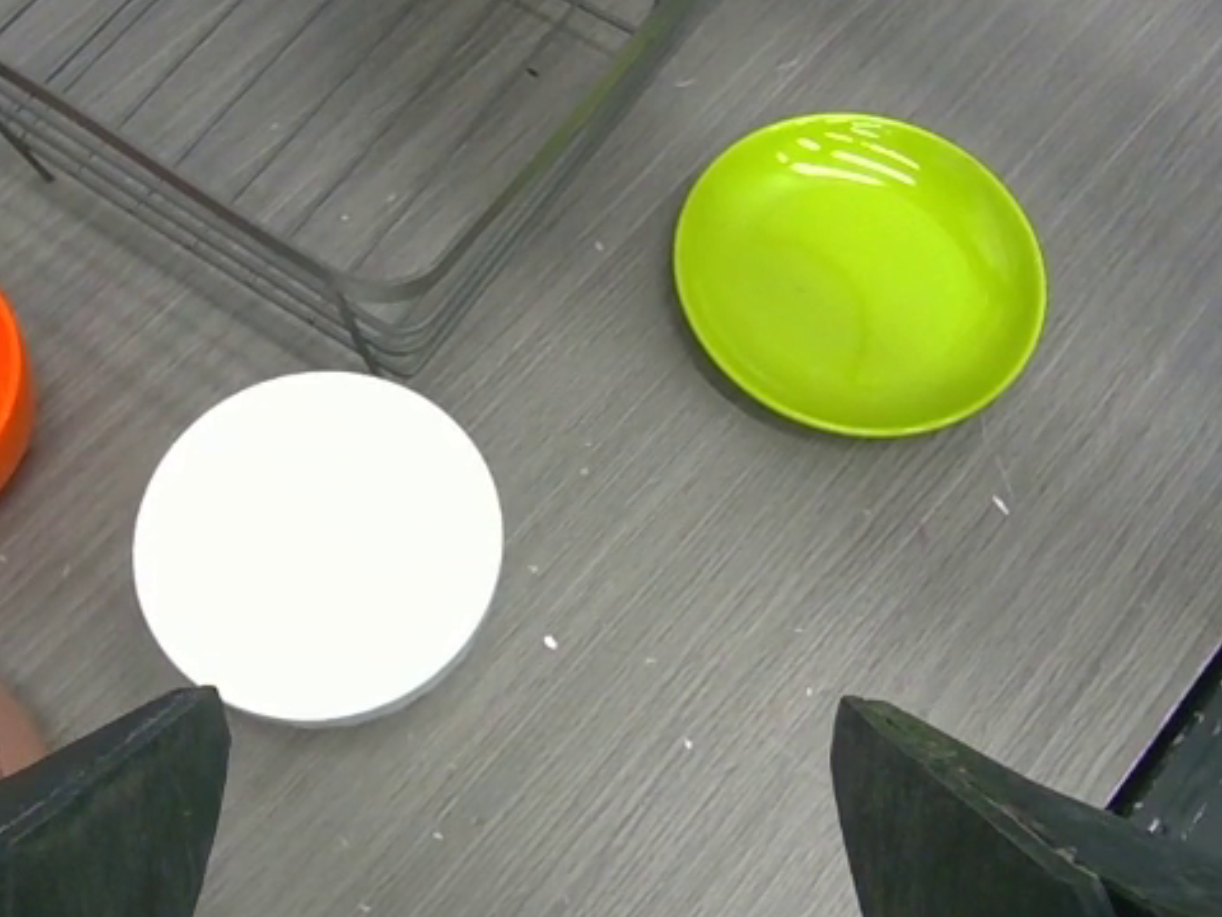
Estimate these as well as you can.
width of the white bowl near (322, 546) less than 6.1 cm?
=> no
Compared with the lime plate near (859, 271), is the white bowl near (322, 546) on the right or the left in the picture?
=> left
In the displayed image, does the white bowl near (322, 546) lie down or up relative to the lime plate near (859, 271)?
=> down
